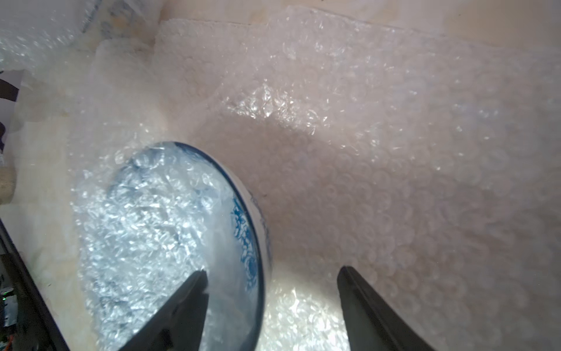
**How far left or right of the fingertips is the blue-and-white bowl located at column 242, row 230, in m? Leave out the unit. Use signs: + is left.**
+0.015

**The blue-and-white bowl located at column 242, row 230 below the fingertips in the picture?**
no

